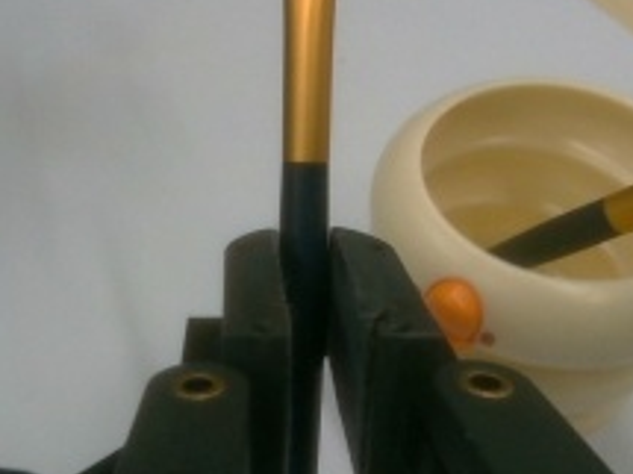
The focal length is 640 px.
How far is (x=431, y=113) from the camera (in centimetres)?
20.7

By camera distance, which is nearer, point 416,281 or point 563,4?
point 416,281

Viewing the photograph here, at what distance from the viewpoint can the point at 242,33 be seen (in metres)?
0.40

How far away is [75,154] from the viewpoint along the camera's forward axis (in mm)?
336

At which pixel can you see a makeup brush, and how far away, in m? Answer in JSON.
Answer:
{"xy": [304, 107], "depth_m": 0.084}

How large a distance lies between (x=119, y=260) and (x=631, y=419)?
22.0 cm

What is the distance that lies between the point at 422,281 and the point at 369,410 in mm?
105

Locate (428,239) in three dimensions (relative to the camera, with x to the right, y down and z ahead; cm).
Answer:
(3.0, 0.1, 17.9)

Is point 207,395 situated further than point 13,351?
No

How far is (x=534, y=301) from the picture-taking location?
16.9 centimetres

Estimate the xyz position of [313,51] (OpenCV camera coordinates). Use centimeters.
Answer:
(-0.1, -2.4, 8.2)

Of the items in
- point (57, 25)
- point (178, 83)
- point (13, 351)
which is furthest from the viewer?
point (57, 25)

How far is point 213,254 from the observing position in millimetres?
295

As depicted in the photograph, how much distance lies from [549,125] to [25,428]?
22.5 centimetres

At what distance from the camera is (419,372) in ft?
0.25

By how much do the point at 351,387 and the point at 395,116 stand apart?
0.29 meters

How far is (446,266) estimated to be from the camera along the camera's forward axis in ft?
0.57

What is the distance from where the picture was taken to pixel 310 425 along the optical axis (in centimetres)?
9.3
